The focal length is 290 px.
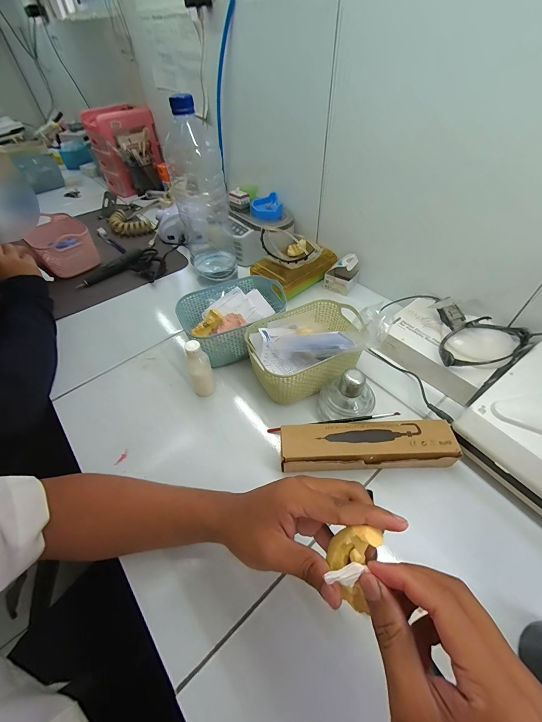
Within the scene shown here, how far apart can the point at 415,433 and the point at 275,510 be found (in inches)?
8.72

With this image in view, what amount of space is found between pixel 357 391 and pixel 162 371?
0.32 metres

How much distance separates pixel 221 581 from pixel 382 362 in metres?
0.38

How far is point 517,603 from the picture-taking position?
0.926ft

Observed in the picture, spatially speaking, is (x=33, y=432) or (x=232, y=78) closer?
(x=33, y=432)

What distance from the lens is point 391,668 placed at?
164 mm

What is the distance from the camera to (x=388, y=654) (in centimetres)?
16.8

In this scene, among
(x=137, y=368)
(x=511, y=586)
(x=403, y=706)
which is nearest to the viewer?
(x=403, y=706)

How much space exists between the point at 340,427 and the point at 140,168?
1.05 m

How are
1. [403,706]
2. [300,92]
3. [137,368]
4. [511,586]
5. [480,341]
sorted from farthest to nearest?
[300,92] → [137,368] → [480,341] → [511,586] → [403,706]

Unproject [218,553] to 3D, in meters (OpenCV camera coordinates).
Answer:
(-0.057, 0.212, 0.320)

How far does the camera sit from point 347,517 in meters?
0.21

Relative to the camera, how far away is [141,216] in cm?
88.9

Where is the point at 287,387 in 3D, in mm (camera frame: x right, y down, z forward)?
(23, 35, 392)

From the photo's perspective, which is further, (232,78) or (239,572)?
(232,78)

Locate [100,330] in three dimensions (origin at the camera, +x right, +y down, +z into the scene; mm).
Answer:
(-379, -69, 645)

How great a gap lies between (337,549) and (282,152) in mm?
903

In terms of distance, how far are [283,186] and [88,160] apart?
935mm

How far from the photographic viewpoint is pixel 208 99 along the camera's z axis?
0.68 metres

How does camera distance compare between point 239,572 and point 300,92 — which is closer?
point 239,572

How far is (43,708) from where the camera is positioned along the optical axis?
0.892ft

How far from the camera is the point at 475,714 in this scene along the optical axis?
5.32 inches

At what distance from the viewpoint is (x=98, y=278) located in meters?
0.66
